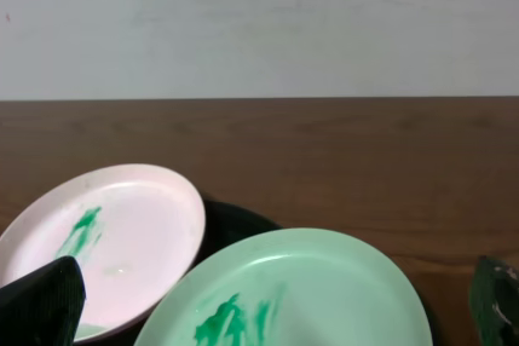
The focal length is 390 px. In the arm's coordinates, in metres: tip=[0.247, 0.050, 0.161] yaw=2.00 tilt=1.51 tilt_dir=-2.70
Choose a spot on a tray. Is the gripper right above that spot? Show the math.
Tray: pixel (237, 221)
Going straight down, the gripper lands: below the picture
Error right in the picture ≈ -0.059 m
Error up in the picture ≈ 0.236 m
Picture right, in the arm's axes = (cos(yaw), sin(yaw)) = (cos(2.00), sin(2.00)) = (-0.416, 0.909)
Picture up, in the arm's axes = (-sin(yaw), cos(yaw)) = (-0.909, -0.416)
Move = error right × picture right + error up × picture up = -0.059 × (-0.416, 0.909) + 0.236 × (-0.909, -0.416) = (-0.190, -0.152) m
New position = tip + move = (0.247, 0.050) + (-0.190, -0.152) = (0.057, -0.102) m
Distance to move = √((-0.190)² + (-0.152)²) = 0.243 m
Lined up (within 0.02 m)? 0.243 ≥ 0.02, so no
